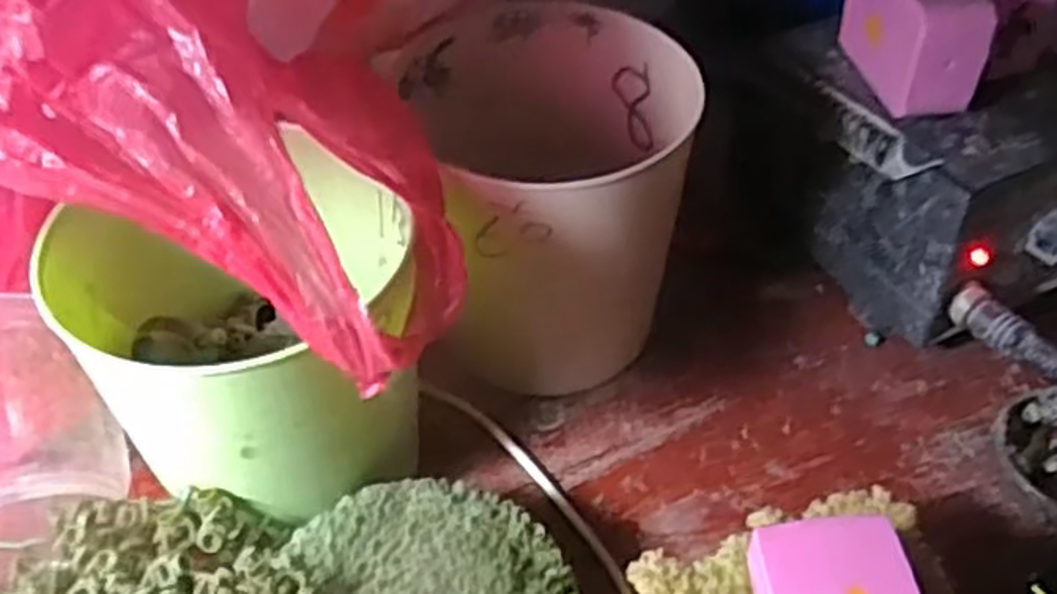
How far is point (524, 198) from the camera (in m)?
0.354
